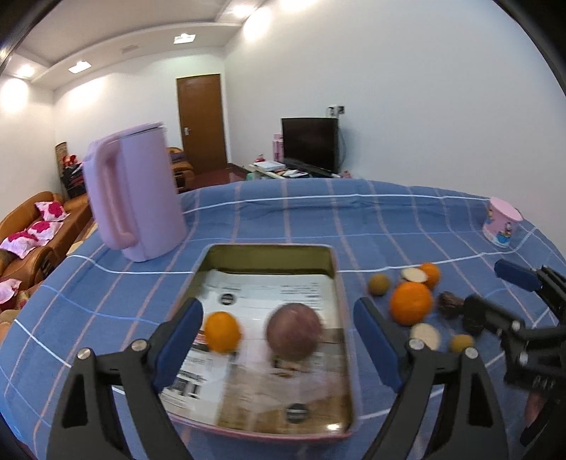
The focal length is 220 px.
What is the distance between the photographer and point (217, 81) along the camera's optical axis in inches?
129.09

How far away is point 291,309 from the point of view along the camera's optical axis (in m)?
0.164

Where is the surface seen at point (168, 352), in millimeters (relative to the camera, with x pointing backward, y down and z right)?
(-68, 43, -42)

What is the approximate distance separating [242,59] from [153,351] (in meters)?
3.829

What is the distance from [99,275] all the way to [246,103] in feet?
11.184

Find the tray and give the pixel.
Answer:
[332,274]

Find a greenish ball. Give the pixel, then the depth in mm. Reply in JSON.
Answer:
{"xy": [378, 285], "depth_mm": 225}

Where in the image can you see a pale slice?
(425, 335)

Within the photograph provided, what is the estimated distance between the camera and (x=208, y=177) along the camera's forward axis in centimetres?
377.5

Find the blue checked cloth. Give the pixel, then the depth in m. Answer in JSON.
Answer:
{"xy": [318, 219], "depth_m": 0.378}

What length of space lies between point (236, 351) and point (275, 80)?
270.7cm

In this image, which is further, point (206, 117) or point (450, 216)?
point (206, 117)

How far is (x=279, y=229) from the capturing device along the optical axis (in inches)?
14.56

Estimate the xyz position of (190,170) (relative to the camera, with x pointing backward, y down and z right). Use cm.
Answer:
(-289.7, -105.6, -127.2)

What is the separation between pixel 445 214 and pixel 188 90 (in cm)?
440.8

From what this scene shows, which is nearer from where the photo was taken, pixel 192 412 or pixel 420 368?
pixel 420 368

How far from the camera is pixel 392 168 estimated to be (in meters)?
1.241

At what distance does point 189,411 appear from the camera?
0.404 feet

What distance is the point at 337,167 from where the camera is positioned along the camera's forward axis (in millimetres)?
1561

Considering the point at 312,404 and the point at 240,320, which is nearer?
the point at 312,404

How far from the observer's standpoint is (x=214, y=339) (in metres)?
0.164
